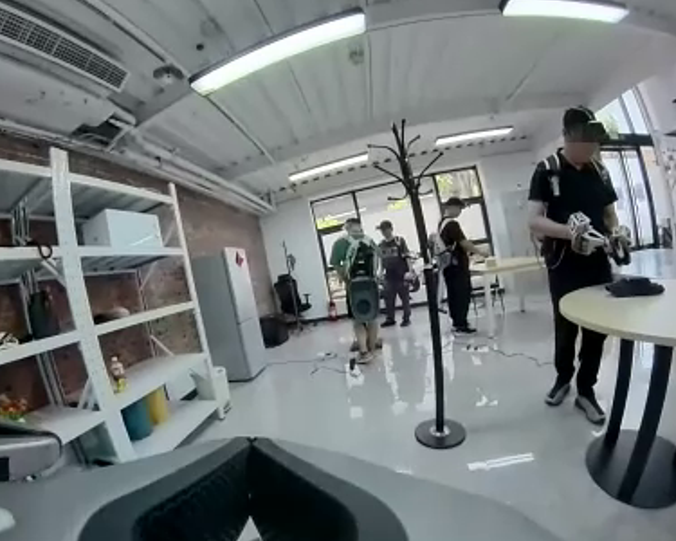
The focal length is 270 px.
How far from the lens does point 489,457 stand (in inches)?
46.35

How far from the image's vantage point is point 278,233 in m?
5.33

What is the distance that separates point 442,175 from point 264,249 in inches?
144.56

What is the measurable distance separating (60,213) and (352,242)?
96.86 inches

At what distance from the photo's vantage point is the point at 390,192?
16.821ft

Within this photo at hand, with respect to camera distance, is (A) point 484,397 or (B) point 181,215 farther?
(B) point 181,215

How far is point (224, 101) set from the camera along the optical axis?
236.3cm

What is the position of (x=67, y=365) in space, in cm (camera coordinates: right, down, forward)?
(-171.1, 56.6, 112.1)

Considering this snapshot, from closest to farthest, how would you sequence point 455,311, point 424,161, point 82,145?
point 82,145 → point 455,311 → point 424,161

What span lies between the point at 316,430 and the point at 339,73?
10.055 ft

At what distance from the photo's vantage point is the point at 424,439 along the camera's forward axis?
1.40 metres

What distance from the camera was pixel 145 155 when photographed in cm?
206.4

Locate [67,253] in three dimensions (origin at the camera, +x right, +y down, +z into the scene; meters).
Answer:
(-1.204, -0.135, 0.864)

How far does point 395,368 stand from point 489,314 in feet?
4.35

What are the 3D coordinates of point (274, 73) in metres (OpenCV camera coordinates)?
(-0.454, -1.783, 2.208)

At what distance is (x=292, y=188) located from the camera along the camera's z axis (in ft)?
17.05

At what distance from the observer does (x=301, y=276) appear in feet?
17.49

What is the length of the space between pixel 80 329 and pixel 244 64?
181.6 centimetres

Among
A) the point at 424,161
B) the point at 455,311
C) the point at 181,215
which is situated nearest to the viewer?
the point at 181,215

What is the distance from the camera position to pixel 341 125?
3.49 meters

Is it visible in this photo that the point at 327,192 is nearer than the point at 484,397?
No

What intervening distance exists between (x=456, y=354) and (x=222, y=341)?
243.0cm

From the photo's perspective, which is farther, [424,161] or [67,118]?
[424,161]
